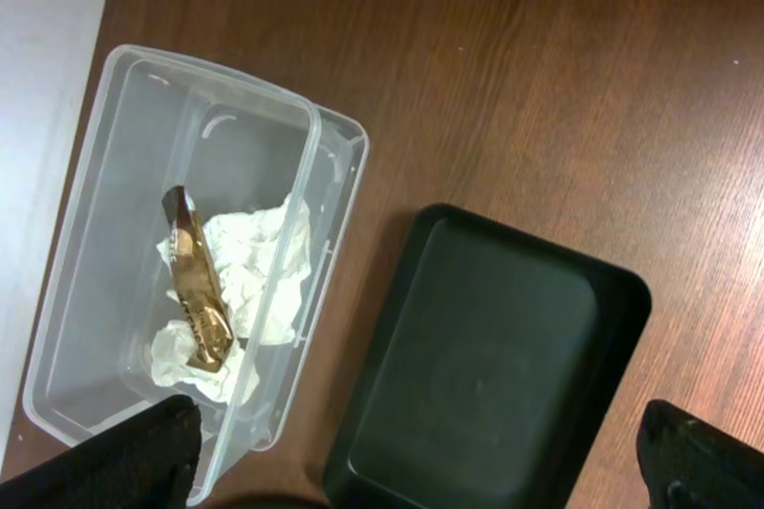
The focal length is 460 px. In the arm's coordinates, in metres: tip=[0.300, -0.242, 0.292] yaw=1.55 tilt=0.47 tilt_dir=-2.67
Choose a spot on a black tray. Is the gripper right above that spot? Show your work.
Black tray: pixel (512, 318)
Spot straight below the gripper: (500, 290)
Offset right in the image ≈ 0.010 m
Offset up in the image ≈ -0.023 m
Image right, in the arm's axes = (cos(yaw), sin(yaw)) = (cos(1.55), sin(1.55)) = (0.021, 1.000)
Image up, in the arm's axes = (-sin(yaw), cos(yaw)) = (-1.000, 0.021)
Move = offset right × image right + offset up × image up = 0.010 × (0.021, 1.000) + (-0.023) × (-1.000, 0.021) = (0.023, 0.010) m
Target = tip + move = (0.300, -0.242) + (0.023, 0.010) = (0.323, -0.232) m
Length of the move = √(0.023² + 0.010²) = 0.025 m
Lined up (within 0.02 m)? 0.025 ≥ 0.02, so no
